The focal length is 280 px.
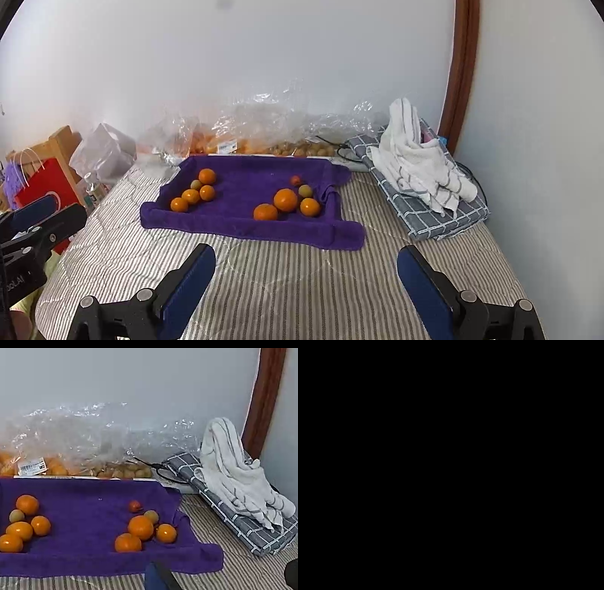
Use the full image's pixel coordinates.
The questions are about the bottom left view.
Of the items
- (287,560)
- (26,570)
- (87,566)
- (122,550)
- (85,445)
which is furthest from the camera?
(85,445)

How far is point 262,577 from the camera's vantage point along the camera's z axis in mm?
437

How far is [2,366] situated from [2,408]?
97 mm

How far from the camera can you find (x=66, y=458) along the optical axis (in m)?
0.57

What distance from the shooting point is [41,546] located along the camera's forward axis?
0.38 m

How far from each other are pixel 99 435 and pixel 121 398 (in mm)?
113

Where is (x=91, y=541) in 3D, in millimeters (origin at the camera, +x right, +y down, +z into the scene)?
(-88, 113, 417)

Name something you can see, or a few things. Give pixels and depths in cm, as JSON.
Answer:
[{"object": "round fruits", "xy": [23, 527], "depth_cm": 36.9}, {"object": "purple towel", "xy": [83, 534], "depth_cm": 42.7}]

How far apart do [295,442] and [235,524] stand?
0.36m

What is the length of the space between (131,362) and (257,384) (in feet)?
1.32

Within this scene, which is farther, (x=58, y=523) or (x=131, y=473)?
(x=131, y=473)

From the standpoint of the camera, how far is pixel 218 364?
0.70 m

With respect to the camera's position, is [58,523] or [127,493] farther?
[127,493]

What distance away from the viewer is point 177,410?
71.8cm

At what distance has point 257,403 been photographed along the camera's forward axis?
30.76 inches

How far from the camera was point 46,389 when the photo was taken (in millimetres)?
566

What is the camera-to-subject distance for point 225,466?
0.58 m

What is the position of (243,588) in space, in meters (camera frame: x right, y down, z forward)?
(0.163, 0.182, 0.402)
